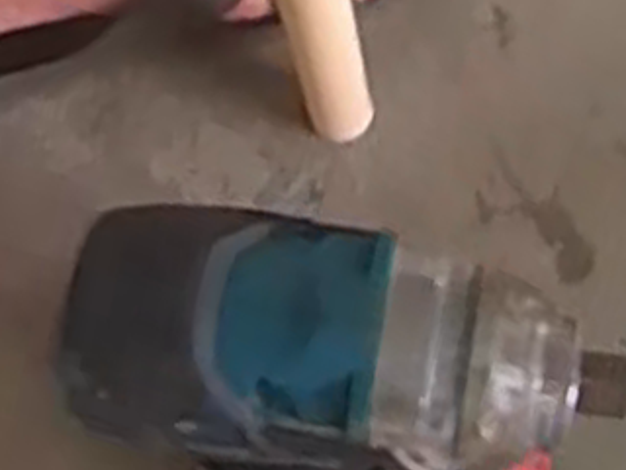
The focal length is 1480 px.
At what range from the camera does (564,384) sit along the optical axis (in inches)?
14.52

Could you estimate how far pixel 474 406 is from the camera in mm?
361

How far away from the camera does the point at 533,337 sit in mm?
367

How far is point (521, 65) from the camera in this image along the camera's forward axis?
0.66 metres

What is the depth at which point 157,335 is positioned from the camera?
37.6 cm

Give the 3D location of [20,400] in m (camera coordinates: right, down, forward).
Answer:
(-0.121, 0.068, 0.615)

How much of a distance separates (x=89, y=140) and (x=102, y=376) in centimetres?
30.3

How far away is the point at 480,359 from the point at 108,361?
0.09m

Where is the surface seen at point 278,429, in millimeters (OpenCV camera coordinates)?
(-8, 48, 369)

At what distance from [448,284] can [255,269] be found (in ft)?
0.16

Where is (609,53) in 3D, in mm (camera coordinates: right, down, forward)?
(133, -81, 657)

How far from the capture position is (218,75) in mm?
666

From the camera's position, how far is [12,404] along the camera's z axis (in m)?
0.61

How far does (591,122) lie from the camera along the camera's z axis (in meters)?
0.64

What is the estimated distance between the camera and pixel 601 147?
63.8 cm

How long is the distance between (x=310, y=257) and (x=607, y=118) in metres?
0.30
